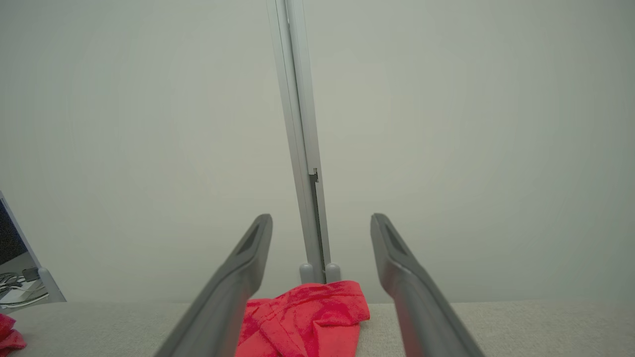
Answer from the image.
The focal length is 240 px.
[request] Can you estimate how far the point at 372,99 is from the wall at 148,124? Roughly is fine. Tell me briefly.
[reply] ~0.52 m
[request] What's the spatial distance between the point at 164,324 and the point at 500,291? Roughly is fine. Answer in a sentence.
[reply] That's roughly 0.72 m.
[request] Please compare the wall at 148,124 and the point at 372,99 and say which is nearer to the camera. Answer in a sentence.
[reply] It's the point at 372,99.
